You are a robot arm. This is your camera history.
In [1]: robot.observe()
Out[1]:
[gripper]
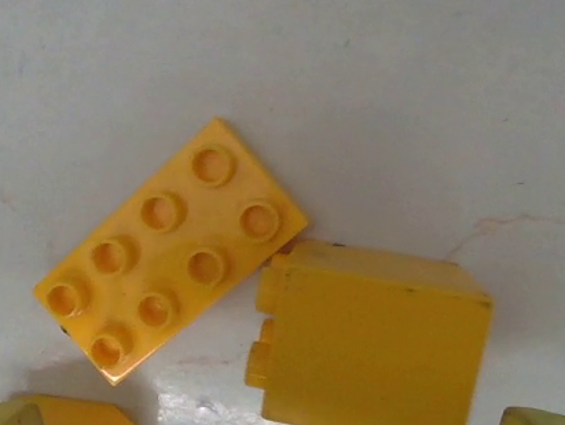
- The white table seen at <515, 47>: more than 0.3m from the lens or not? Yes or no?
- no
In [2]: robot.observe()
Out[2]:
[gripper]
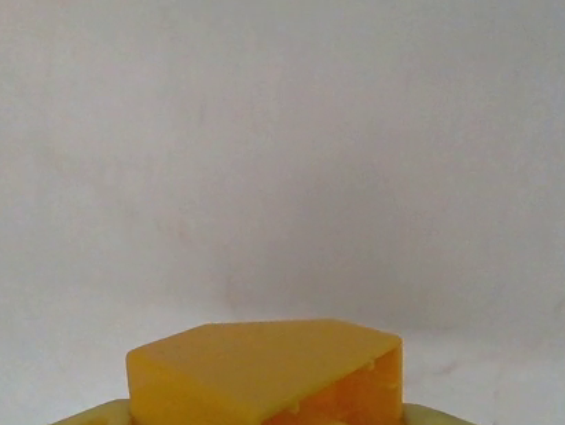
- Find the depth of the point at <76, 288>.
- Around 0.151m.
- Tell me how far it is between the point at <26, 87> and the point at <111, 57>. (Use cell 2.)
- I get 0.027m.
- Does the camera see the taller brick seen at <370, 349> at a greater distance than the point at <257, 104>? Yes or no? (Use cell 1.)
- no
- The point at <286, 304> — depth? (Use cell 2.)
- Maybe 0.145m.
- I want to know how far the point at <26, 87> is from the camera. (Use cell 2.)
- Roughly 0.152m from the viewpoint.
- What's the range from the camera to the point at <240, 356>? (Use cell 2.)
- Roughly 0.078m from the viewpoint.
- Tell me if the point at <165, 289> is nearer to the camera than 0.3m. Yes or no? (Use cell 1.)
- yes
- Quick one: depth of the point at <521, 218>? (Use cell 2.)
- Close to 0.139m.
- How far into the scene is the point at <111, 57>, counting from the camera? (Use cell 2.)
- 0.149m from the camera.
